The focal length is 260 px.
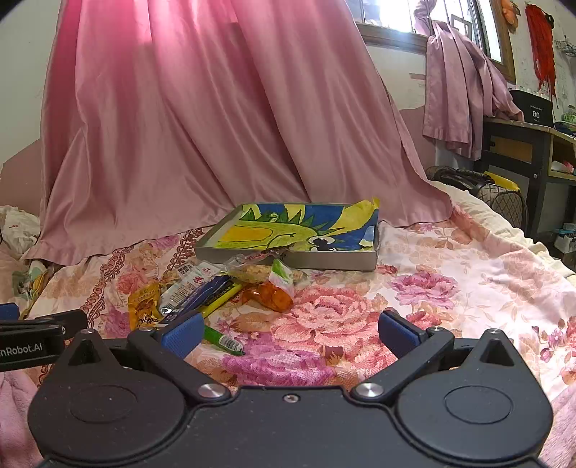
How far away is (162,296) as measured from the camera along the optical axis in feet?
1.278

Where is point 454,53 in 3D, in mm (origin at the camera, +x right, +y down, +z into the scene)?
(572, -681, 624)

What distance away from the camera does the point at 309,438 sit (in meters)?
0.043

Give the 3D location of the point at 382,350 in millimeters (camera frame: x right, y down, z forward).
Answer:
(115, 128, 306)

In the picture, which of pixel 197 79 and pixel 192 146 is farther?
pixel 192 146

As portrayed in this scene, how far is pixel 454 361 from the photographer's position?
77 millimetres

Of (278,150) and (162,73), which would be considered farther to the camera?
(278,150)

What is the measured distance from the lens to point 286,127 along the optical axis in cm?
64.9

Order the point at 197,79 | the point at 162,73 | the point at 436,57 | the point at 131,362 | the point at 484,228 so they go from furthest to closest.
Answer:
the point at 436,57
the point at 197,79
the point at 162,73
the point at 484,228
the point at 131,362

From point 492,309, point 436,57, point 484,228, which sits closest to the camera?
point 492,309

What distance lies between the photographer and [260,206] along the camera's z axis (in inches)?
28.23

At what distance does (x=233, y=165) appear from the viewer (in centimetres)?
72.1

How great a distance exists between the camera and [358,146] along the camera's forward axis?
26.92 inches

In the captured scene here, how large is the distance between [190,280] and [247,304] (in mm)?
109

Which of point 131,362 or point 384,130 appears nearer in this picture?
point 131,362

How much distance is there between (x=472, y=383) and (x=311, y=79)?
2.429 ft

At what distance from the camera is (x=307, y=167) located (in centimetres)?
69.6

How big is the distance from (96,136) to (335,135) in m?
0.667

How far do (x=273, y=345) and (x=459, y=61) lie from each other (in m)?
1.033

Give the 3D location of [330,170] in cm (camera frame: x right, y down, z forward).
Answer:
(10.7, -20.8, 70.1)

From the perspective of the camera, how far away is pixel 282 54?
56.8 cm

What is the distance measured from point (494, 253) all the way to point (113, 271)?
79.7 centimetres

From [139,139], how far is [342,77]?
61.3 centimetres
